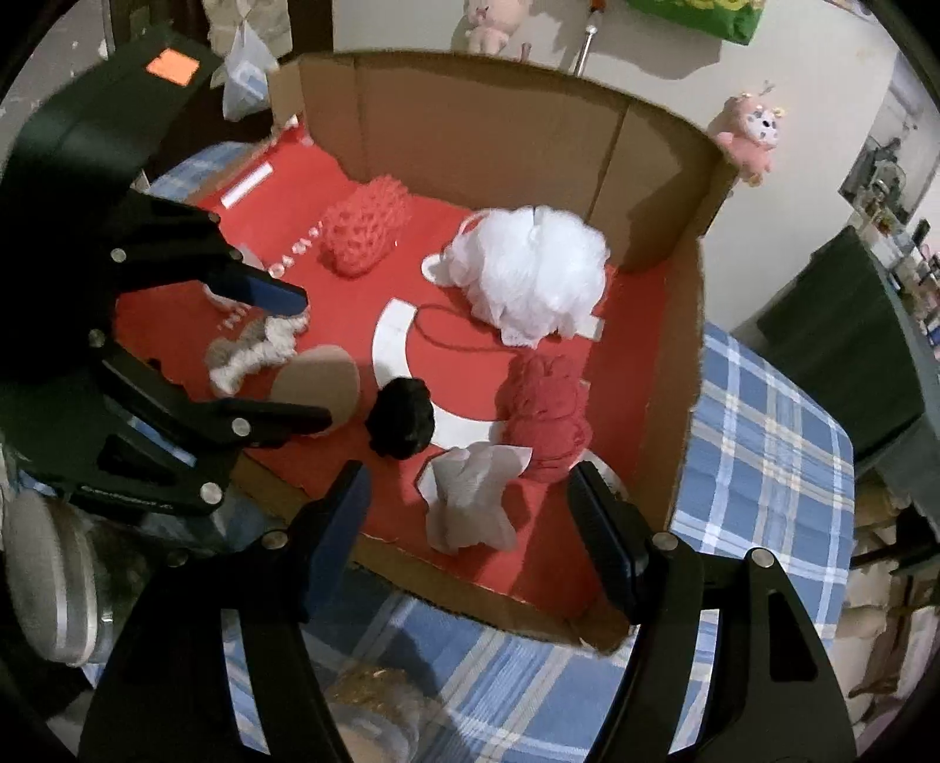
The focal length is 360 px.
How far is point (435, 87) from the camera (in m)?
0.204
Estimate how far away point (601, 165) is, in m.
0.208
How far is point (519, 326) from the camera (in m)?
0.206
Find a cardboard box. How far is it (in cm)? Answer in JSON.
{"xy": [471, 131], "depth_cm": 22.7}
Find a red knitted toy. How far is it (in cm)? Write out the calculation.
Location: (546, 395)
Edge pixels: (510, 414), (586, 420)
Size in pixels = √((586 - 510)² + (420 - 414)²) = 76 px
True size ≈ 3.8 cm
Depth = focal length · true size / size in pixels = 360 · 3.8 / 76 = 18.0 cm
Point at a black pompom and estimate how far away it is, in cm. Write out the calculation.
Location: (399, 422)
Edge pixels: (395, 379), (403, 459)
Size in pixels = √((403 - 395)² + (459 - 379)²) = 80 px
True size ≈ 3.9 cm
Depth = focal length · true size / size in pixels = 360 · 3.9 / 80 = 17.6 cm
